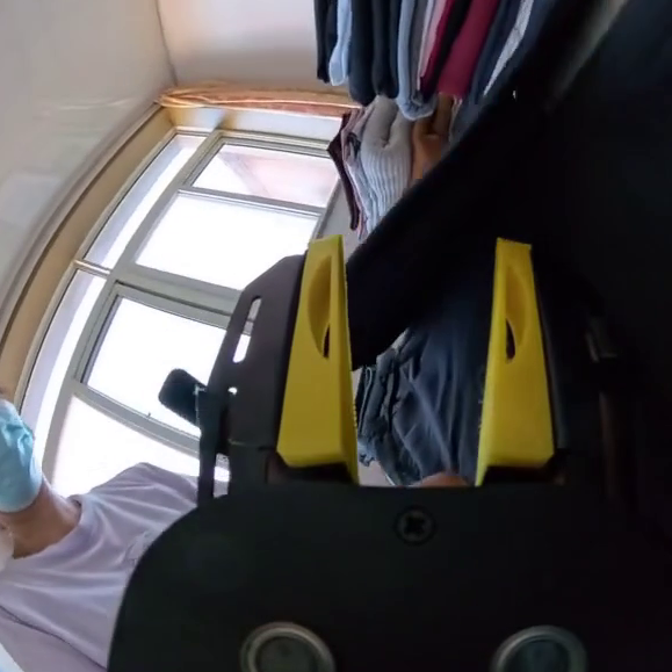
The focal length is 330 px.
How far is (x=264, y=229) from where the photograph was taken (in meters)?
1.952

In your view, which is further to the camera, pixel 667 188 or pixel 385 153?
pixel 385 153

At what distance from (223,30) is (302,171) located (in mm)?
1287

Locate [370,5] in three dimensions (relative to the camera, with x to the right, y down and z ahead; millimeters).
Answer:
(14, -435, 293)

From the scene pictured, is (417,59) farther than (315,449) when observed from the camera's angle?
Yes

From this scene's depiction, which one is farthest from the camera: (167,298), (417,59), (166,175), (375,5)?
(166,175)

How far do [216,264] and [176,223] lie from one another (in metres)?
0.549

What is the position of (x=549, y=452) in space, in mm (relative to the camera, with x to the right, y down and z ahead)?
(42, 26, 56)

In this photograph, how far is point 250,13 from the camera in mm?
1550

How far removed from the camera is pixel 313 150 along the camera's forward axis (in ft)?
7.163

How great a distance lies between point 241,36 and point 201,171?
3.443 feet

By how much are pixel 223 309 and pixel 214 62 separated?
77.10 inches

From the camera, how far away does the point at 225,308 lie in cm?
175.9

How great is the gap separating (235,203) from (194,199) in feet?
1.223

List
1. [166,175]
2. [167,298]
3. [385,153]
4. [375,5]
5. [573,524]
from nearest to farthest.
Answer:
[573,524]
[375,5]
[385,153]
[167,298]
[166,175]

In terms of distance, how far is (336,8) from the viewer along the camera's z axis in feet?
1.052

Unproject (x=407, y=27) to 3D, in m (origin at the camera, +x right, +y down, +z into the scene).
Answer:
(0.070, -0.413, 0.307)

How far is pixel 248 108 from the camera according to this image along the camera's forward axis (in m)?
1.959

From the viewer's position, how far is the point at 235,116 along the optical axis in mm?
2161

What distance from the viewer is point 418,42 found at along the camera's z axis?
1.102ft

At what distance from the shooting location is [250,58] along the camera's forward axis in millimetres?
1868

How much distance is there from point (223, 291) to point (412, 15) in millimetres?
1656

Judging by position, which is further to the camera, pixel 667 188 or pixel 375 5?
pixel 375 5
